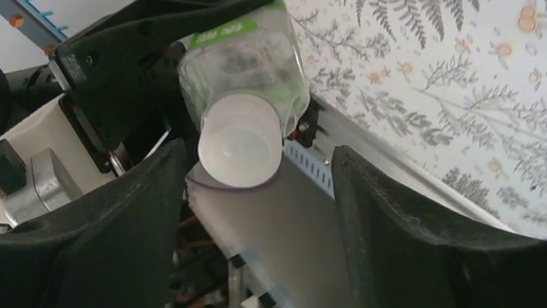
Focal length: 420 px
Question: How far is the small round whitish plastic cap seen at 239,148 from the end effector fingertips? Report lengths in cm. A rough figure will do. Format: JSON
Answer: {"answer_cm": 1}

